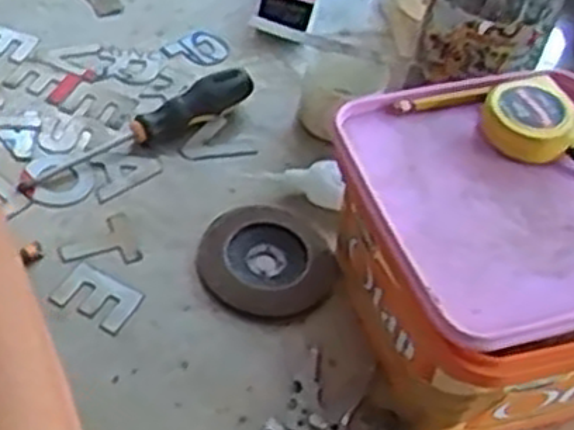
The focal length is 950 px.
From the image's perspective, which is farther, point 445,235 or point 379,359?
point 379,359

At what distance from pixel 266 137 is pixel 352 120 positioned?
0.631ft

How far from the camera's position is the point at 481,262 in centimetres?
54.3

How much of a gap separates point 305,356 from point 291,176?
151 millimetres

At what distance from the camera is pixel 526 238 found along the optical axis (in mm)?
559

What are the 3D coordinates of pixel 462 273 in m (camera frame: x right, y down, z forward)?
(0.097, 0.032, 0.534)

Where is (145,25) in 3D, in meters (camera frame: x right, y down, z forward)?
(-0.126, -0.168, 0.830)

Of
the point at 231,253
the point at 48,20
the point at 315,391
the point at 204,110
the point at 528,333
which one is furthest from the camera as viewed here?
the point at 48,20

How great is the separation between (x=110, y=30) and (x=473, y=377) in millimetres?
467

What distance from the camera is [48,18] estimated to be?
83.3 cm

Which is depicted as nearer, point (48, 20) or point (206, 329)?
point (206, 329)

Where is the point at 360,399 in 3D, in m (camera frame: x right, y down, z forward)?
(0.047, 0.118, 0.619)

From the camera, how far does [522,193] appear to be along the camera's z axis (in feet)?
1.92

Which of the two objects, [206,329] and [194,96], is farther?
[194,96]

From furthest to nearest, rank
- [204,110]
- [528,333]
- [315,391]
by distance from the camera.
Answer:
[204,110] → [315,391] → [528,333]

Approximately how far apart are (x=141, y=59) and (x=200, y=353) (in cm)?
29.6

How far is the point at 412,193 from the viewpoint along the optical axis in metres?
0.57

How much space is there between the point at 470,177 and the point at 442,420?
147 mm

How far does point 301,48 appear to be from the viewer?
792 mm

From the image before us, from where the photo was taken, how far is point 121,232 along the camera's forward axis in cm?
67.6

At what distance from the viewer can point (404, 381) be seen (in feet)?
2.02

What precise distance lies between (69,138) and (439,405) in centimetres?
35.9

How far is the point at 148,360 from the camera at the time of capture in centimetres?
61.5
